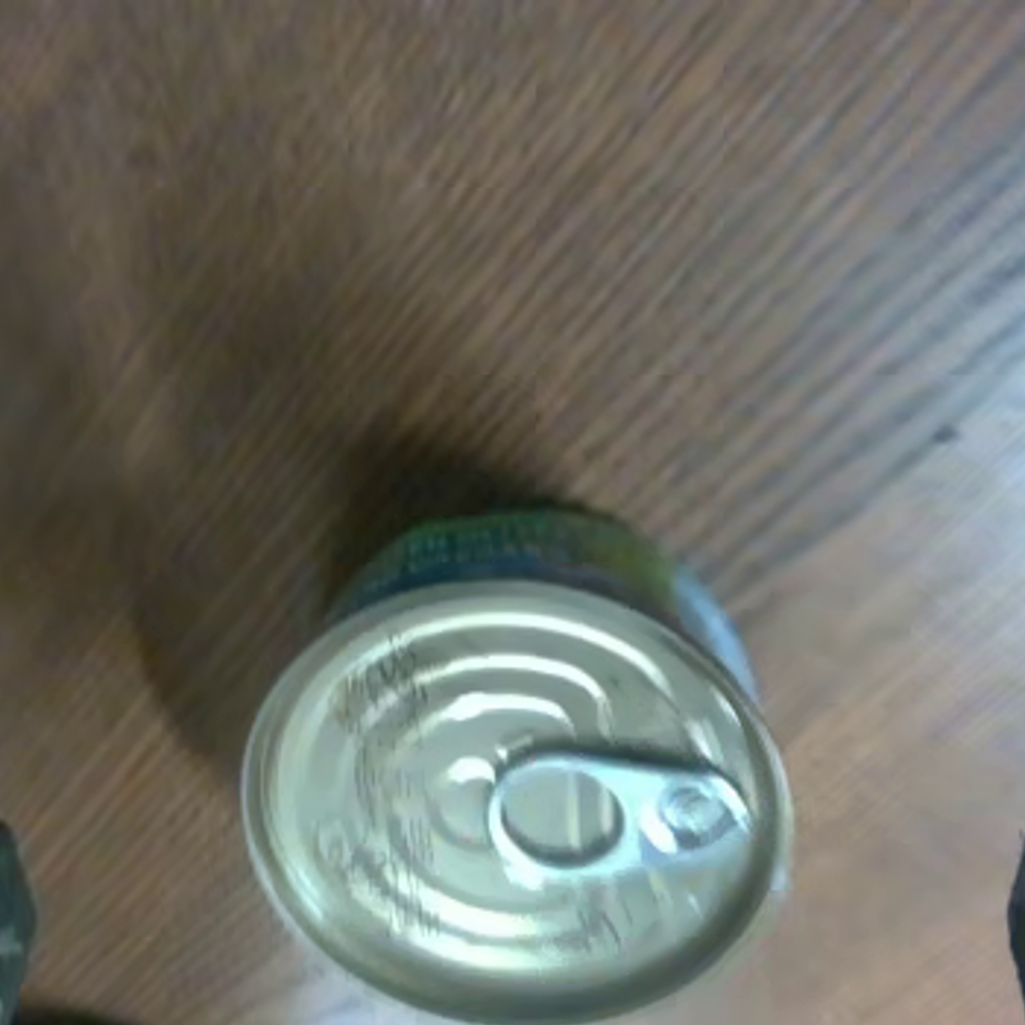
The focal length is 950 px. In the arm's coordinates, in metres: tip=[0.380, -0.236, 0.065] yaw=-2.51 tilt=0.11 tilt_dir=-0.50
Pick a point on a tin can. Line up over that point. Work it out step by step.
Tin can: at (519, 792)
Going straight down, the gripper lands at: (539, 700)
Error right in the picture ≈ -0.002 m
Error up in the picture ≈ -0.015 m
Picture right, in the arm's axes = (cos(yaw), sin(yaw)) = (cos(-2.51), sin(-2.51)) = (-0.807, -0.590)
Picture up, in the arm's axes = (-sin(yaw), cos(yaw)) = (0.590, -0.807)
Move = error right × picture right + error up × picture up = -0.002 × (-0.807, -0.590) + (-0.015) × (0.590, -0.807) = (-0.007, 0.013) m
Goal = tip + move = (0.380, -0.236) + (-0.007, 0.013) = (0.373, -0.223) m
Distance to move = √((-0.007)² + 0.013²) = 0.015 m
Already lined up (within 0.02 m)? 0.015 < 0.02, so yes
